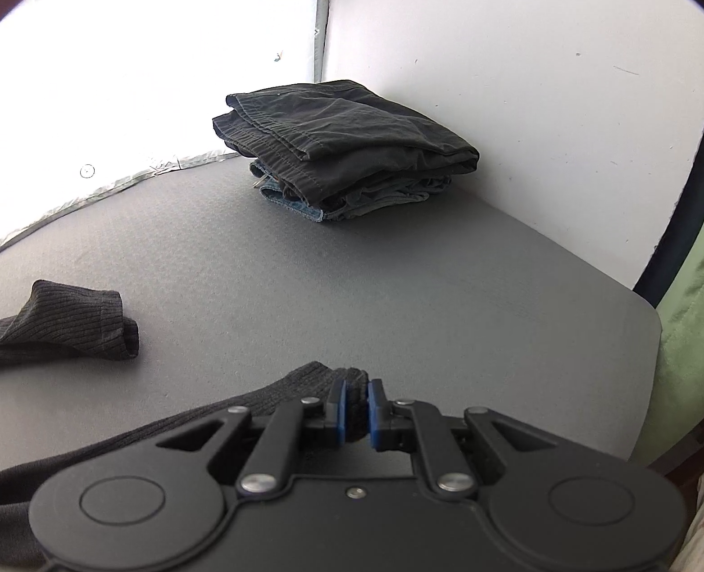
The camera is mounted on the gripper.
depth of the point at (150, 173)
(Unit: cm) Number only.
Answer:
50.7
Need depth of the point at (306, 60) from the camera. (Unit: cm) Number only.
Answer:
59.1
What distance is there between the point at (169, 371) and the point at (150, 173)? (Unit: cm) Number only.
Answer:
45.4
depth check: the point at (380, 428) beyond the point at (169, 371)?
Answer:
no
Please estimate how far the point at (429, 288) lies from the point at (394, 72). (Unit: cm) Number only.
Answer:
44.1
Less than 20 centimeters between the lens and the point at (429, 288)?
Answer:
no
